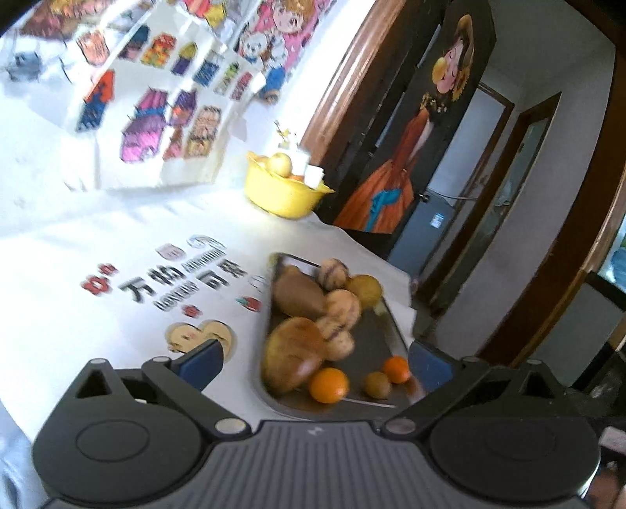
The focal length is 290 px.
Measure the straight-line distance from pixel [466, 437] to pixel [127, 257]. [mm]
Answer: 347 millimeters
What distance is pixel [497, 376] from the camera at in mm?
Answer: 77 millimeters
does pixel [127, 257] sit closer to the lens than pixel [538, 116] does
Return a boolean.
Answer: true
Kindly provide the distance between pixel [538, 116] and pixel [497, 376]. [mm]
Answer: 2504 millimeters
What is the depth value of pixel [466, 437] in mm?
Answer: 49 millimeters
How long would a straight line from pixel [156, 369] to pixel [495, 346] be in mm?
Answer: 1115 millimeters
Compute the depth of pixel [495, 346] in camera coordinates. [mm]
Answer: 899 millimeters
